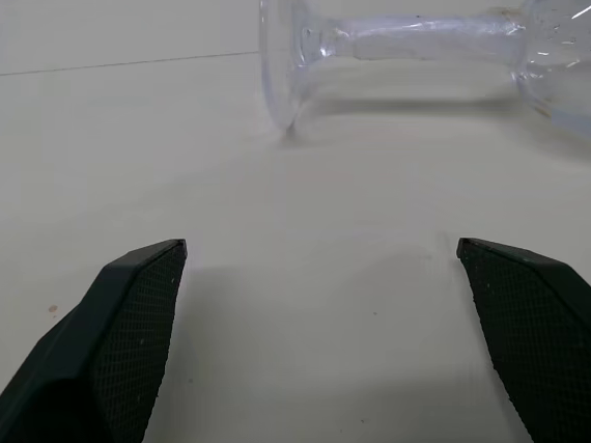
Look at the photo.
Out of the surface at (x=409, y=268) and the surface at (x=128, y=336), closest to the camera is the surface at (x=128, y=336).
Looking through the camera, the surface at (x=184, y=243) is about 0.09 meters away.
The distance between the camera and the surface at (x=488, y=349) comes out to 0.09 meters.
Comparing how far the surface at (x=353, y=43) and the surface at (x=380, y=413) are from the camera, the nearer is the surface at (x=380, y=413).
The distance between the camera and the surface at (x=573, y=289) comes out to 0.07 meters.
